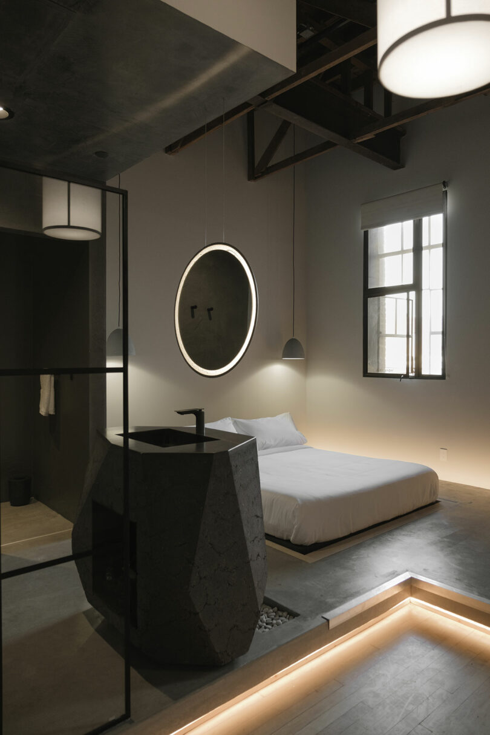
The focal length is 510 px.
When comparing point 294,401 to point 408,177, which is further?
point 294,401

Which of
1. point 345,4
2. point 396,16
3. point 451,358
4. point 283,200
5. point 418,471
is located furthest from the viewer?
point 283,200

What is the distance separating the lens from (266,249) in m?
5.93

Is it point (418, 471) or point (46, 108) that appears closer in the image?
point (46, 108)

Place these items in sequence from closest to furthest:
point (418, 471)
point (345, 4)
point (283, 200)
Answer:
point (345, 4) → point (418, 471) → point (283, 200)

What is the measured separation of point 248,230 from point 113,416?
3.40 metres

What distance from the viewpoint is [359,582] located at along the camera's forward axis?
2711 mm

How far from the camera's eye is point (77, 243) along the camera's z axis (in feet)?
5.20

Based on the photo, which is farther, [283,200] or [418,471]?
[283,200]

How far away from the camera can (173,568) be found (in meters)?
1.87

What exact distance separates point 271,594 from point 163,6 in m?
2.52

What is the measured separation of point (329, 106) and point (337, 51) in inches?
44.0

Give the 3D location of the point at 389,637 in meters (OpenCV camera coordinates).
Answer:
(0.71, 1.32, 2.47)

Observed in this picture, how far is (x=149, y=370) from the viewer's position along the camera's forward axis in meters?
4.85

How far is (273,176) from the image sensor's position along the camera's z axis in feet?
19.8

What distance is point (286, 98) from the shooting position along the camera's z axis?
4195 mm

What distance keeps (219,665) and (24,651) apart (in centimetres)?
76

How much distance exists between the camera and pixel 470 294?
4.80m

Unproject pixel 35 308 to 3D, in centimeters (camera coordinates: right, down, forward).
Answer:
(-62, -18, 151)

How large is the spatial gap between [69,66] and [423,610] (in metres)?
3.01

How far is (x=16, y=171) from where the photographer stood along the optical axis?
1.46m

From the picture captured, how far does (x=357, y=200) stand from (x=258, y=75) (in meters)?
4.15

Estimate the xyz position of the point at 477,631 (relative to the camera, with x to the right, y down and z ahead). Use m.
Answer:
(1.15, 1.31, 2.51)
